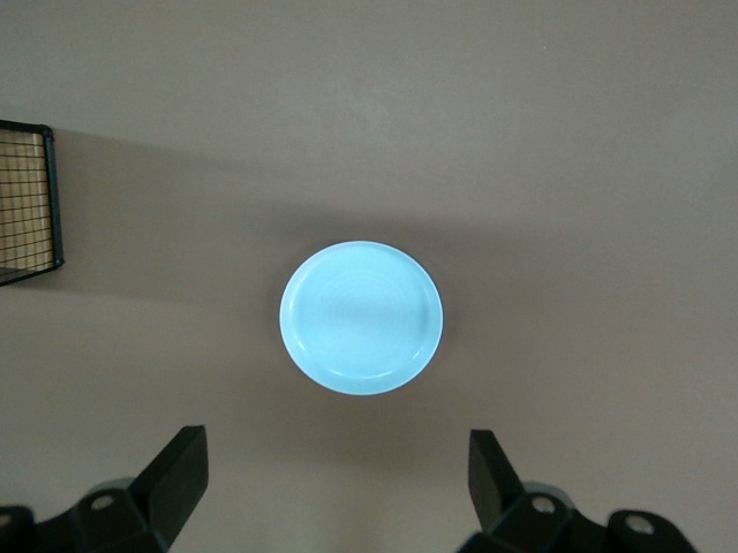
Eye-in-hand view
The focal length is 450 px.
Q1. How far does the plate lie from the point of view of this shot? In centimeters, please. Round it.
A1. 51 cm

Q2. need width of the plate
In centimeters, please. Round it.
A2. 18 cm

